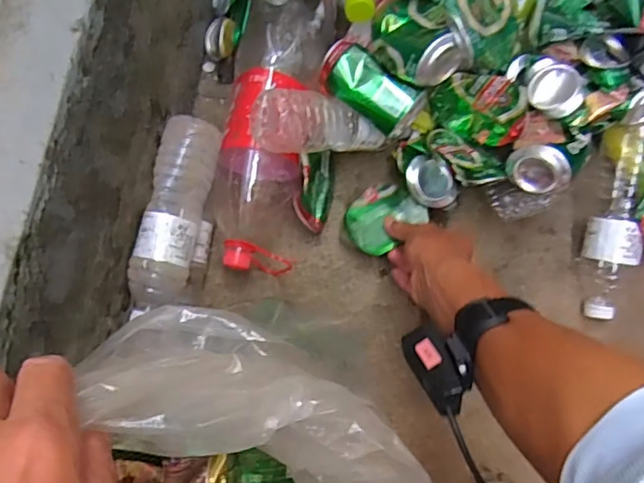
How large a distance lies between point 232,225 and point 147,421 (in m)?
0.378

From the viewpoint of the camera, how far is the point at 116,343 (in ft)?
1.245

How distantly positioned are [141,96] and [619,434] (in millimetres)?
466

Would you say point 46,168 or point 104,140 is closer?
point 46,168

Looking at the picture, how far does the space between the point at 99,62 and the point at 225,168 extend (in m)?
0.213

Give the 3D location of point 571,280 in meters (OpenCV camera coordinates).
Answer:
(0.303, 0.047, 0.680)

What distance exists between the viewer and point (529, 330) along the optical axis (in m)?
0.392

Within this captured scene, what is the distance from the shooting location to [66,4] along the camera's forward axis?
38.5 centimetres

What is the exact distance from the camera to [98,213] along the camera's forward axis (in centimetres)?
47.3

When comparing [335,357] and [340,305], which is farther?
[340,305]

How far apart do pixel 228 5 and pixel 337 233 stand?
30.7 centimetres

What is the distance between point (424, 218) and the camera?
648 millimetres

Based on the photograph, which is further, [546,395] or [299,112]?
[299,112]

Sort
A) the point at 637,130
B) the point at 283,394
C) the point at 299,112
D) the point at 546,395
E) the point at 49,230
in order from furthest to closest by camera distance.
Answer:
the point at 637,130 > the point at 299,112 > the point at 49,230 > the point at 546,395 > the point at 283,394

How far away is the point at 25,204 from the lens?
1.170 ft

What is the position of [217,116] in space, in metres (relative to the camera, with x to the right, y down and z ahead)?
(-0.136, -0.162, 0.720)

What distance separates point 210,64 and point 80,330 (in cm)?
40.1

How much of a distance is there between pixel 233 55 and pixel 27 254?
42.0 cm

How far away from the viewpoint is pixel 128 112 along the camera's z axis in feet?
1.644

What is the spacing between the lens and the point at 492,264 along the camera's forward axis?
69.6 cm

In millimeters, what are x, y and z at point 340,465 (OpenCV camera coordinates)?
(11, 129, 321)

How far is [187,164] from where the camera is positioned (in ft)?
1.875

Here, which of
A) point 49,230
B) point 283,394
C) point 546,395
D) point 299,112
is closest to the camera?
point 283,394
